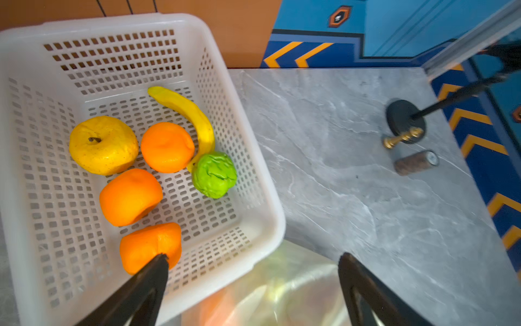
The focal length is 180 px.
Teleop check: in the wrist view, should I jog up or down to line up with the white perforated basket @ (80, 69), and how far? Give it in centimeters. Count up as positive.

7.8

Does the green fruit appear on the left or right relative to the tool tip?

left

How far laterally do the gripper fingers have to travel to be aligned with the white perforated basket? Give it in centimeters. Positive means right.

-26.1

Forward gap along the tool axis between gripper tips and the white perforated basket? Give it in centimeters.

23.8

How far forward of the tool tip is the green fruit, along the tool axis? Give it in centimeters.

16.5

